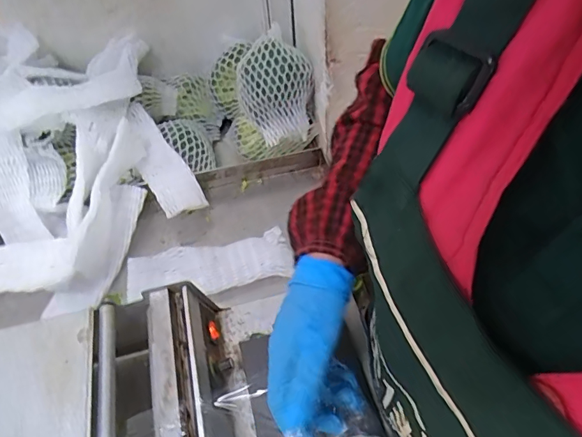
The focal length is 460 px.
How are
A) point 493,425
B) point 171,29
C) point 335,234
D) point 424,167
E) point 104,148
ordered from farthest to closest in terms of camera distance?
point 171,29, point 104,148, point 335,234, point 424,167, point 493,425

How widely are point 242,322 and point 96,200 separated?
0.261 metres

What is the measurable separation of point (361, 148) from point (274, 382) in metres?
0.215

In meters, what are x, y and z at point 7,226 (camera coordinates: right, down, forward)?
(-0.408, 0.011, 0.655)

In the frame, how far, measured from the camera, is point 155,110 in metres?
0.777

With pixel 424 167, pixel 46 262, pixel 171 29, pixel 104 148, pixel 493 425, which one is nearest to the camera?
pixel 493 425

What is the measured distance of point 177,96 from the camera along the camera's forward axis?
2.637 feet

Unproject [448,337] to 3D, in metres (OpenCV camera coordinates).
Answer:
(0.073, 0.055, 0.210)

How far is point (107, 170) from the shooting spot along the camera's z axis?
2.071ft

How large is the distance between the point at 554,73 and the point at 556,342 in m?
0.105

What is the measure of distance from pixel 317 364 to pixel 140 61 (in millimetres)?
639

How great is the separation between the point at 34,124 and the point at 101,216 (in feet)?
0.515

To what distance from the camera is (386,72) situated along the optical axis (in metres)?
0.405

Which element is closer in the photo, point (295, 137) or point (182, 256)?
point (182, 256)

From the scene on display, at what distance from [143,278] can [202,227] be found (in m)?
0.120

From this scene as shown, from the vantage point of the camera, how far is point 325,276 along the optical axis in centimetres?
36.4

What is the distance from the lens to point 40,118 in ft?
2.031

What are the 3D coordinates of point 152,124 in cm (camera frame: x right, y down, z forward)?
(-22.4, -15.2, 73.9)

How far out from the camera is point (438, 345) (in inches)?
8.48

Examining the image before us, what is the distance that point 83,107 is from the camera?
2.137 ft

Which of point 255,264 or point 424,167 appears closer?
point 424,167

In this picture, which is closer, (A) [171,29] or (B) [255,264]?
(B) [255,264]

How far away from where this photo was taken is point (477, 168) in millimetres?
202
